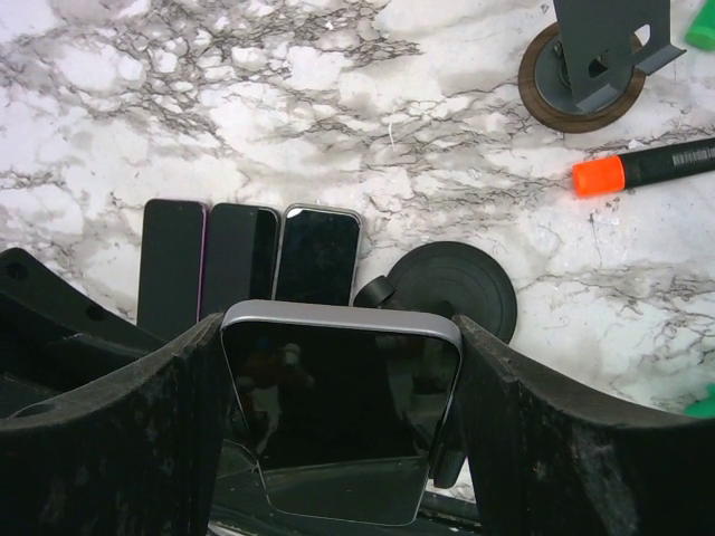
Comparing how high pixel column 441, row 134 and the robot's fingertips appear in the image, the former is higher.
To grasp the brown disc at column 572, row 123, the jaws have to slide right.
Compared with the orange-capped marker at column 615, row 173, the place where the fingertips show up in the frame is lower.
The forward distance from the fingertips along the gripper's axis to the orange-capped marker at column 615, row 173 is 19 centimetres.
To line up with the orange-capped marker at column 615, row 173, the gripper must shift right.
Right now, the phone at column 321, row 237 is 24 centimetres from the gripper tips.
